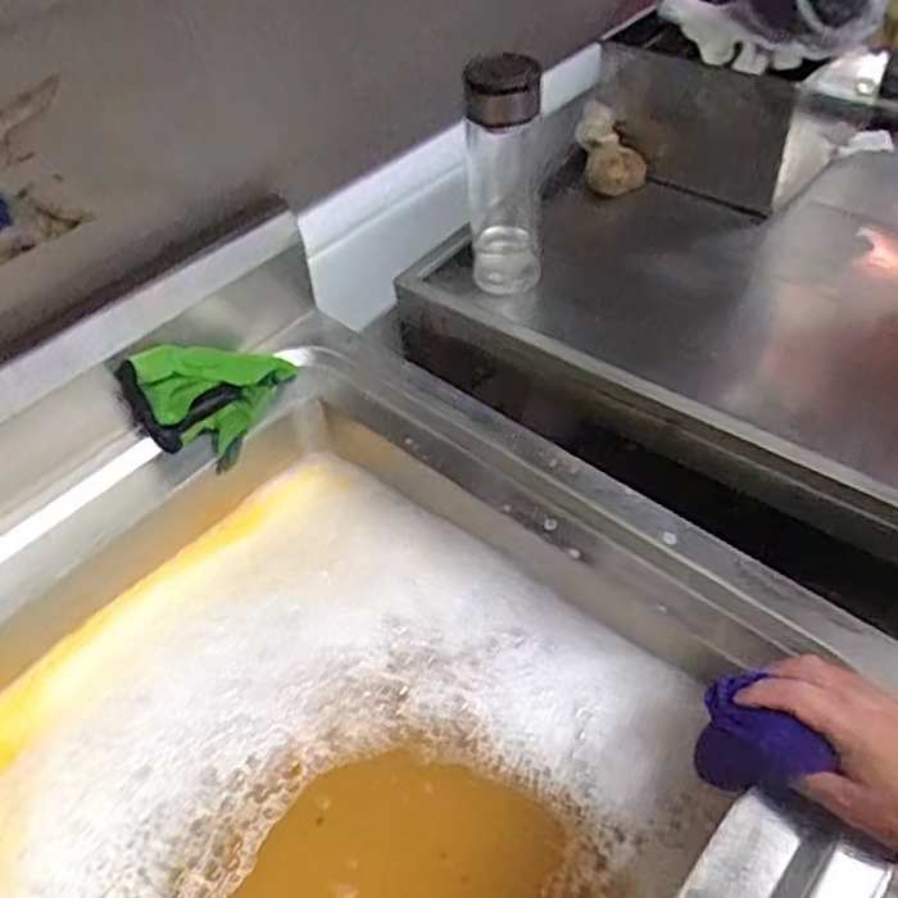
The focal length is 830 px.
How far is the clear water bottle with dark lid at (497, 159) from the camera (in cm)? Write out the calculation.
Endpoints: (502, 52), (502, 296)
Real span ~ 22.2 cm
Span in the image = 296 - 52 = 244 px
Depth = focal length * real span / span in the image = 830 * 22.2 / 244 = 75.5 cm
